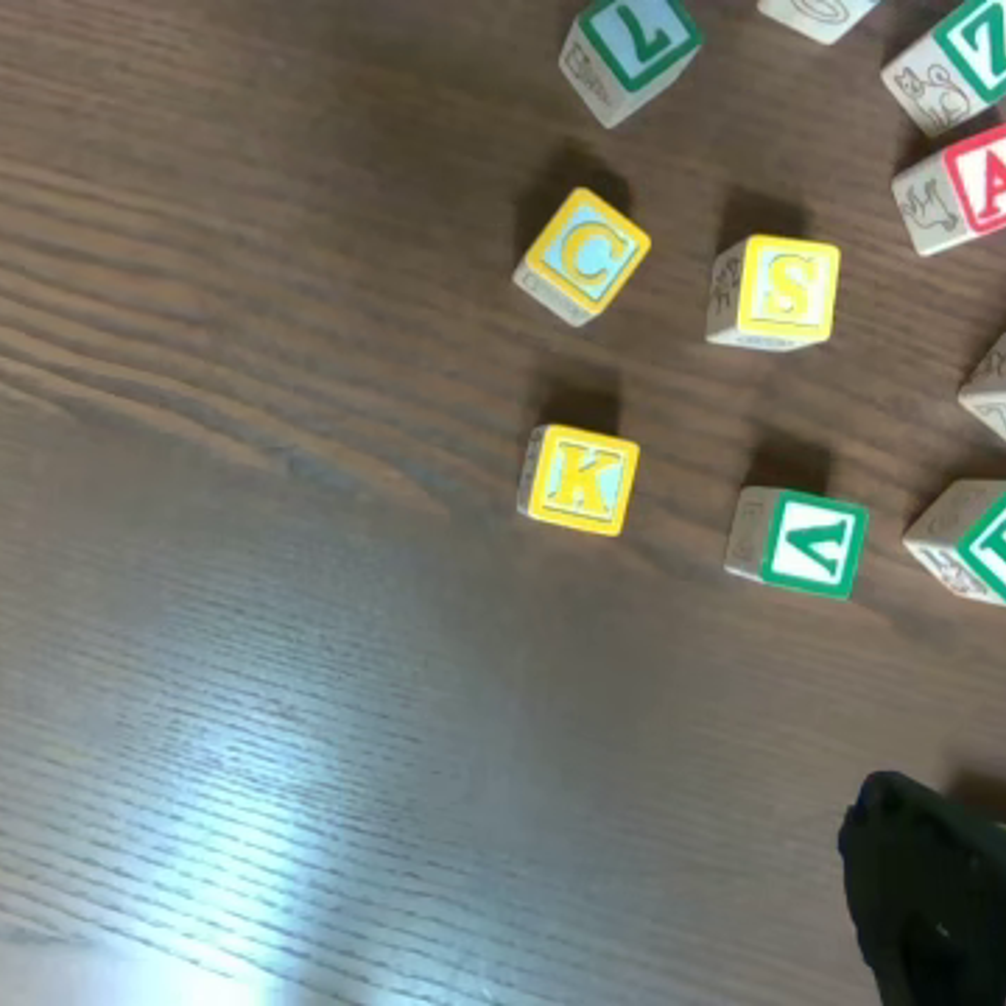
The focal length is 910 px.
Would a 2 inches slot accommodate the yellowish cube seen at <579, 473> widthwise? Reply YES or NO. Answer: YES.
